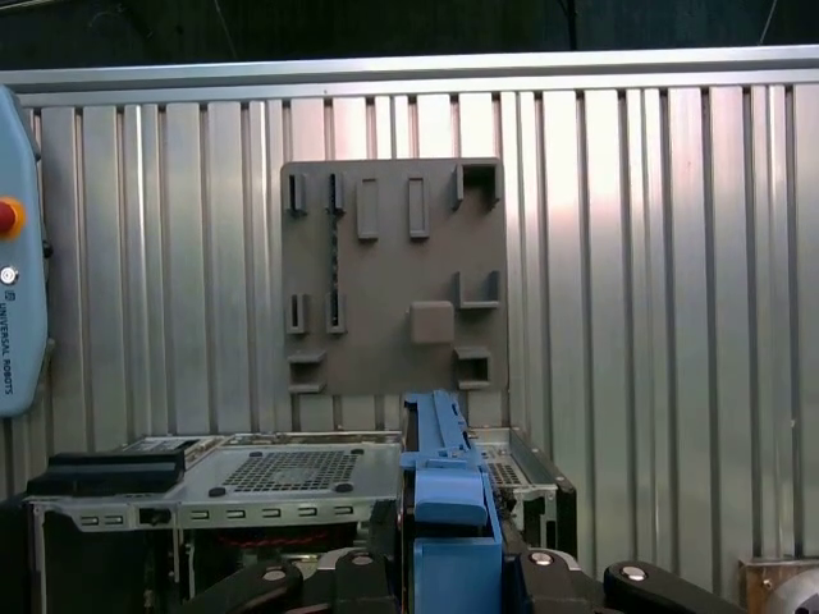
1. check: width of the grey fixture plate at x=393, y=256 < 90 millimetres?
nope
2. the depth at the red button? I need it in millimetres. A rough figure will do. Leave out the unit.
423
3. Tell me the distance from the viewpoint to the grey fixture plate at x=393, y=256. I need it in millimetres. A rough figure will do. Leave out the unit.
465
